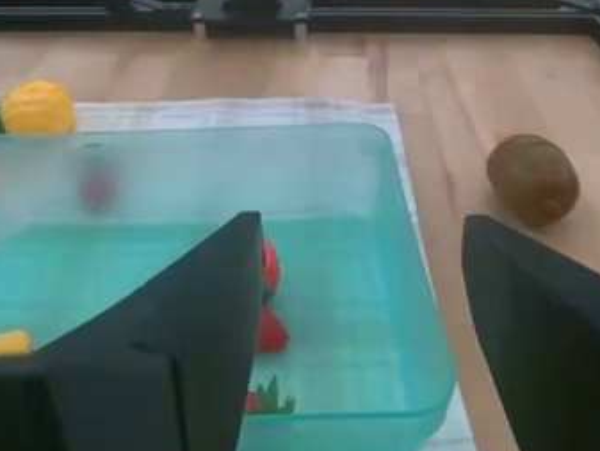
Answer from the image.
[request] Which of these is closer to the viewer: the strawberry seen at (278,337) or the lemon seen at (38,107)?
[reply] strawberry
